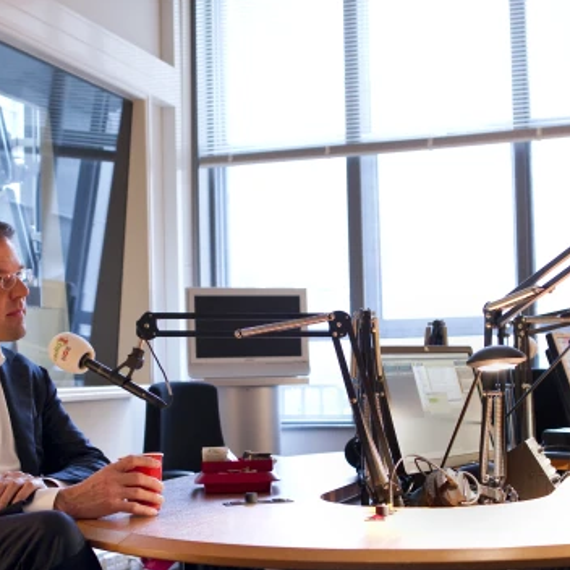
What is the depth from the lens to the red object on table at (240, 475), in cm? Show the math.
Opposite edges: (196, 483), (274, 476)
Real size across the view ≈ 18.3 cm
Apparent size = √((274 − 196)² + (483 − 476)²) = 78 px
Focal length ≈ 950 px
Depth = focal length × real size / apparent size = 950 × 18.3 / 78 = 222.9 cm
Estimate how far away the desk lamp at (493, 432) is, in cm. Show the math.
Opposite edges: (496, 344), (496, 502)
Real size across the view ≈ 33.8 cm
Apparent size = 502 − 344 = 158 px
Depth = focal length × real size / apparent size = 950 × 33.8 / 158 = 203.2 cm
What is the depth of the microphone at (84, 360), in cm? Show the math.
Opposite edges: (49, 343), (170, 390)
Real size across the view ≈ 24.0 cm
Apparent size = √((170 − 49)² + (390 − 343)²) = 130 px
Depth = focal length × real size / apparent size = 950 × 24.0 / 130 = 175.4 cm
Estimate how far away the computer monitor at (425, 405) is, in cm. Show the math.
Opposite edges: (436, 346), (436, 464)
Real size across the view ≈ 29.5 cm
Apparent size = 464 − 346 = 118 px
Depth = focal length × real size / apparent size = 950 × 29.5 / 118 = 237.5 cm
